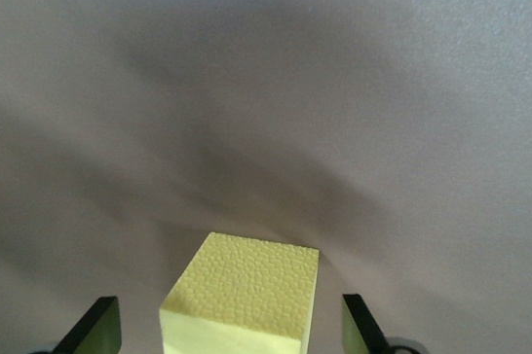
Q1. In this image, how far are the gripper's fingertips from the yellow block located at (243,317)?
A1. about 1.6 centimeters

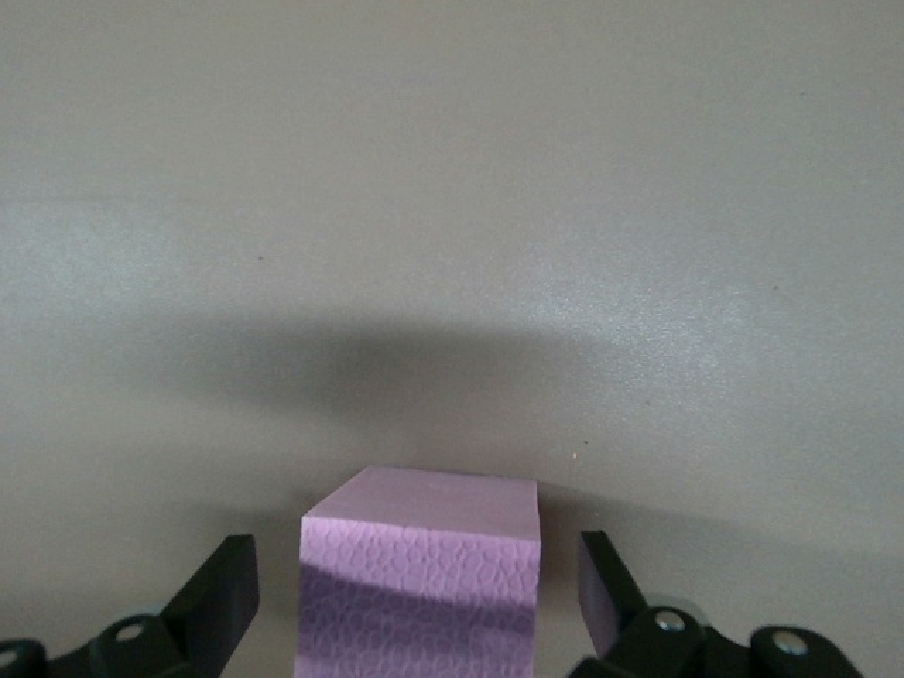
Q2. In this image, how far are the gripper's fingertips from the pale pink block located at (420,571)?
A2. about 2.9 centimeters

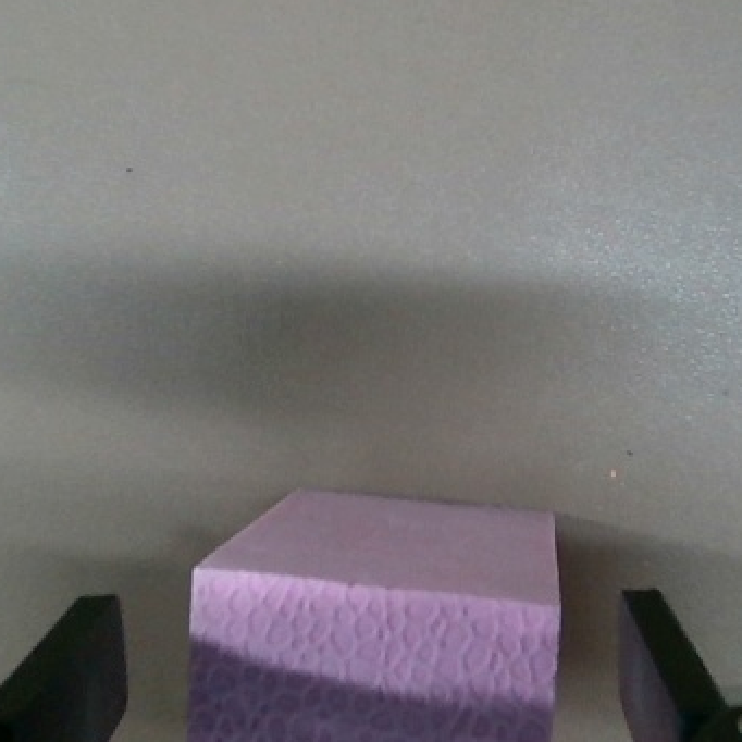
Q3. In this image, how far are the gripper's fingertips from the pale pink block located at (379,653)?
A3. about 2.9 centimeters

